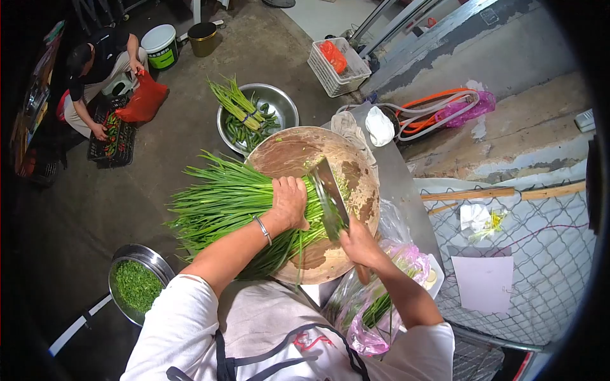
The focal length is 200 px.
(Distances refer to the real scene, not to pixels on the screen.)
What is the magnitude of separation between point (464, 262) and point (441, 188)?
48.3 centimetres

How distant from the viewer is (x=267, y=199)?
455mm

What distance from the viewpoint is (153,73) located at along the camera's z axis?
0.983m

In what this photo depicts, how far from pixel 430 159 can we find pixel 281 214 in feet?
3.230

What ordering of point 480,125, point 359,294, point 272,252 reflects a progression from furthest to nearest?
point 480,125 → point 359,294 → point 272,252

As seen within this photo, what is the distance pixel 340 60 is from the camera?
4.351 feet

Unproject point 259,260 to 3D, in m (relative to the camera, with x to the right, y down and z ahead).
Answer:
(-0.108, 0.190, 0.466)

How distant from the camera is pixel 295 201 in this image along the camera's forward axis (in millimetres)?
434

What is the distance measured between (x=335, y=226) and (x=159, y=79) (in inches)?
66.14

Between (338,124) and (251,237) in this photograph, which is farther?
(338,124)

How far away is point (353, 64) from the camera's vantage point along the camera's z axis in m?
1.519

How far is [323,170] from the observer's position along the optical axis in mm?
473

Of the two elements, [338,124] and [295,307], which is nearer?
[295,307]

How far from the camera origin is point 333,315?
56.5 centimetres

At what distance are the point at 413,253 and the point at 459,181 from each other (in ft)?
1.540

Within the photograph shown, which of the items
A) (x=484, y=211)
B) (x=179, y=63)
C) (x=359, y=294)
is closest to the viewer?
(x=359, y=294)

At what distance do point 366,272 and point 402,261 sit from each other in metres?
0.259

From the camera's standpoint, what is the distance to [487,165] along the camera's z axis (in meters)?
0.546

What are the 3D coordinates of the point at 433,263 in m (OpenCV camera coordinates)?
(0.602, 0.355, 0.703)

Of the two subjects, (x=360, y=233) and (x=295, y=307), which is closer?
(x=295, y=307)

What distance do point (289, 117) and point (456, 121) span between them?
1.198m

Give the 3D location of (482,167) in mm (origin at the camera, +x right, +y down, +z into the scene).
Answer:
(775, -82, 571)

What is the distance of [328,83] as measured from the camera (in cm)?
150.6
